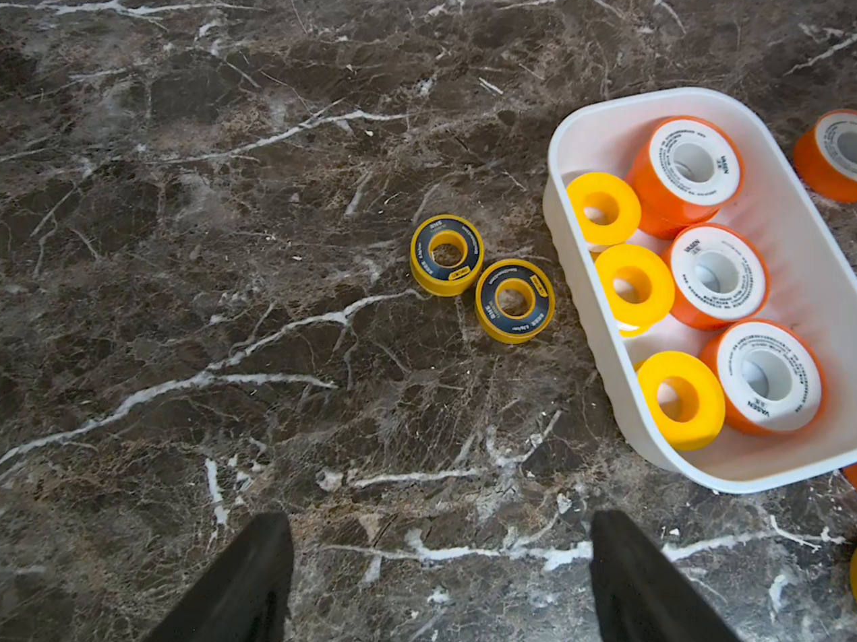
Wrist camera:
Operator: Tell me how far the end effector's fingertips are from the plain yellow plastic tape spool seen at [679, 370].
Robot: roughly 25.5 centimetres
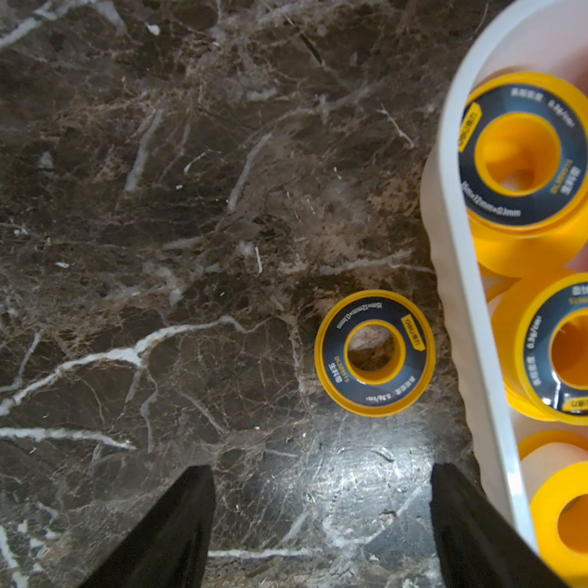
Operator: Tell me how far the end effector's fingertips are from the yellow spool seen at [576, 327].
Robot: roughly 11.9 centimetres
